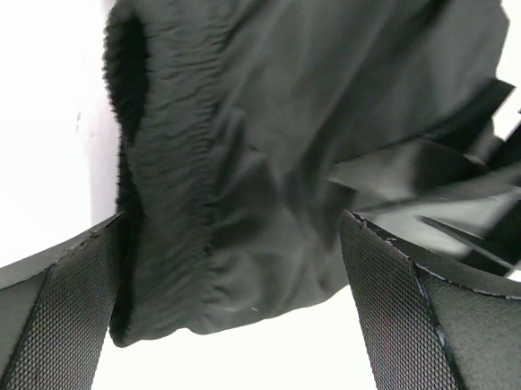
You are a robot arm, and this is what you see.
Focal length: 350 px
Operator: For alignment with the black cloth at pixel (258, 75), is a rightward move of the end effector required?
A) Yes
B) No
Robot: A
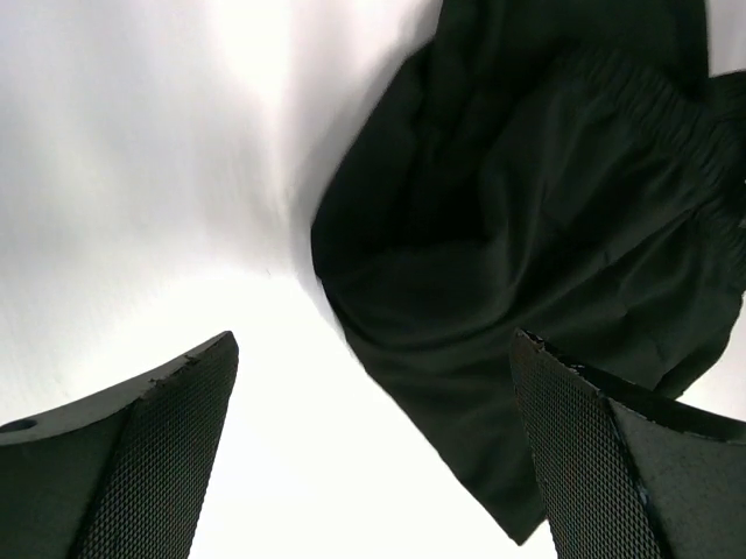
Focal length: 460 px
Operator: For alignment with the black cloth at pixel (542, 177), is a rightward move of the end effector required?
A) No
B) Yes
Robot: B
